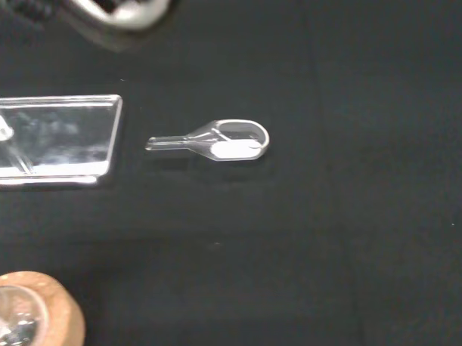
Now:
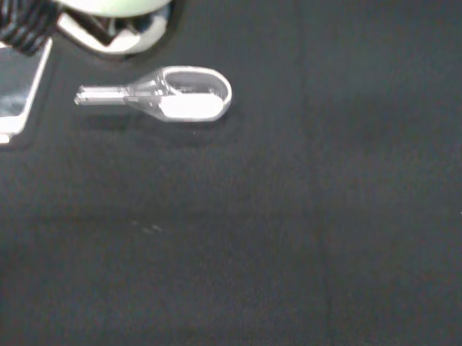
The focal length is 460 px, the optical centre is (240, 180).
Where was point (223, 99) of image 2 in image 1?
[261, 143]
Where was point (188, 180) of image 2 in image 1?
[238, 207]
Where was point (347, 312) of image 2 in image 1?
[368, 303]
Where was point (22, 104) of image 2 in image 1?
[104, 152]
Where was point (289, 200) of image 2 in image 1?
[317, 220]
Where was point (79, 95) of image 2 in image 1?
[149, 144]
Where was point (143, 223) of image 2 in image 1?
[206, 240]
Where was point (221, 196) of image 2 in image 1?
[264, 218]
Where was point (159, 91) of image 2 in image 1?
[213, 138]
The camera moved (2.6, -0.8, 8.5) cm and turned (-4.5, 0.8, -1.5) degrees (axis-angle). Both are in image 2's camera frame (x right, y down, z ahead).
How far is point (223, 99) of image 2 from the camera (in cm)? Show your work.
Match in image 1: (261, 143)
Lens distortion: small
Without the rotation = (261, 143) rotated by (4.5, -0.8, 1.5) degrees = (256, 107)
Disparity in x = 256 - 223 = 33 px
Pixels from centre = 256 - 240 = 16 px
Depth = (focal length * move right - pixels from centre * move ahead) / disparity = (460 * 2.6 - 16 * 8.5) / 33 = (1196 - 136) / 33 = 1060 / 33 = 32.1 cm
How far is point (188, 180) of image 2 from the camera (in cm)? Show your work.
Match in image 1: (238, 207)
Lens distortion: small
Without the rotation = (238, 207) rotated by (4.5, -0.8, 1.5) degrees = (231, 171)
Disparity in x = 231 - 188 = 43 px
Pixels from centre = 231 - 240 = -9 px
Depth = (focal length * move right - pixels from centre * move ahead) / disparity = (460 * 2.6 - (-9) * 8.5) / 43 = (1196 - (-76.5)) / 43 = 1272.5 / 43 = 29.6 cm
